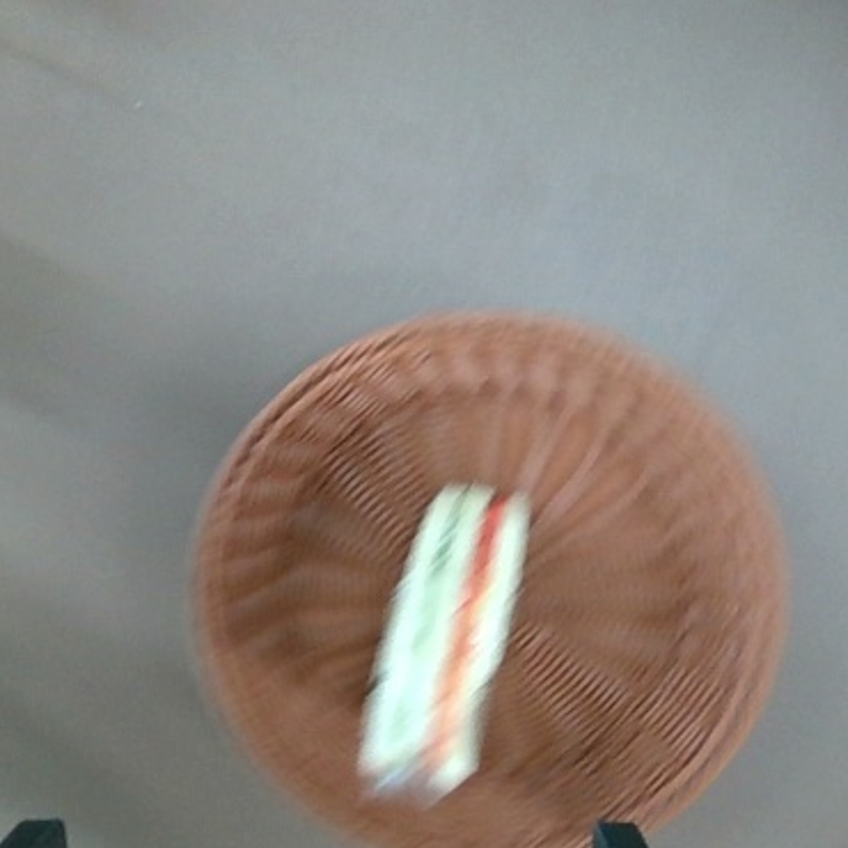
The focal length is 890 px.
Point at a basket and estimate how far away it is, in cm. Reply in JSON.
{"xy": [264, 457], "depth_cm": 44.0}
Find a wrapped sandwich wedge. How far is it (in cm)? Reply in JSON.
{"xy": [448, 642], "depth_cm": 41.8}
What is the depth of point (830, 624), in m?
0.48
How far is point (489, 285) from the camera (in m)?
0.46
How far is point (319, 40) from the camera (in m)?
0.44
